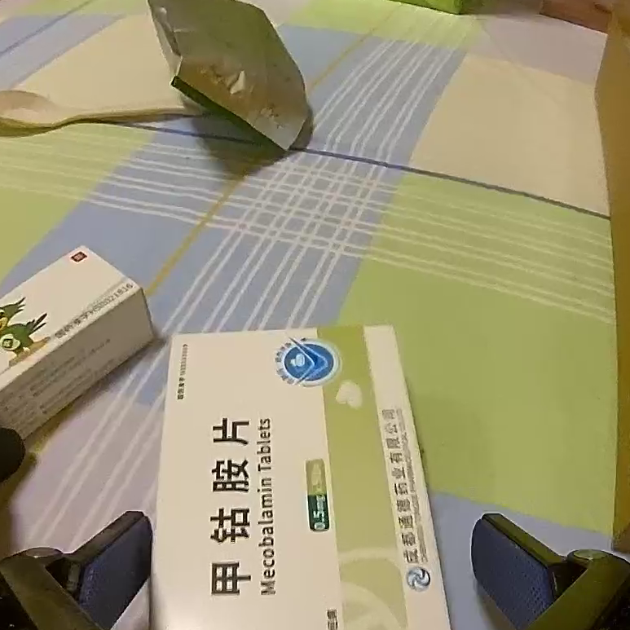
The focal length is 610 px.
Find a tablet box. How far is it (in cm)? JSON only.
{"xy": [304, 506], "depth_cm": 13.1}
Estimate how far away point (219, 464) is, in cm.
13.8
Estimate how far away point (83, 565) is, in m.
0.098
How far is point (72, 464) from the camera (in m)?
0.188
